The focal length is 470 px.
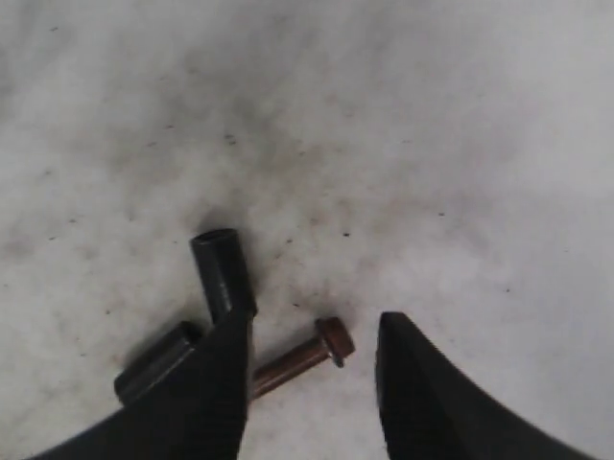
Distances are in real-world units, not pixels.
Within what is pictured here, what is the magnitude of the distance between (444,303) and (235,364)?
0.125m

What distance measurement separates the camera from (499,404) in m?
0.077

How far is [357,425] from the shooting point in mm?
204

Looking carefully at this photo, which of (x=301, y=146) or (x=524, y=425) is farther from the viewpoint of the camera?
(x=301, y=146)

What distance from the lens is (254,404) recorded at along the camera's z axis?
0.199 m

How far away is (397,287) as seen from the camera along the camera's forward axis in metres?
0.195

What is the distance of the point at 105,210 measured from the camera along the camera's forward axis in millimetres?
181

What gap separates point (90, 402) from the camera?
194mm

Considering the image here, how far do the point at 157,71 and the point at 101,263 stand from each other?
0.076 meters

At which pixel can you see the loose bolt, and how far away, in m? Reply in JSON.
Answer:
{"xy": [302, 356], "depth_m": 0.188}

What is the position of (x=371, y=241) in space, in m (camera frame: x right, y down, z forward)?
(0.026, 0.013, 0.191)

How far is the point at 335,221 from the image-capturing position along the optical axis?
0.617ft

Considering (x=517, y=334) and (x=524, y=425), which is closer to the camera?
(x=524, y=425)

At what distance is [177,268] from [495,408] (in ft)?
0.452

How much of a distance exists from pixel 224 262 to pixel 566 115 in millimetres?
145

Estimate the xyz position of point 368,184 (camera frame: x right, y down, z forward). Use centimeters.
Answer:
(2.4, -1.0, 18.7)

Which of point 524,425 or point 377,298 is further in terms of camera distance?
point 377,298

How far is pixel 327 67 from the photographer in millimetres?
178
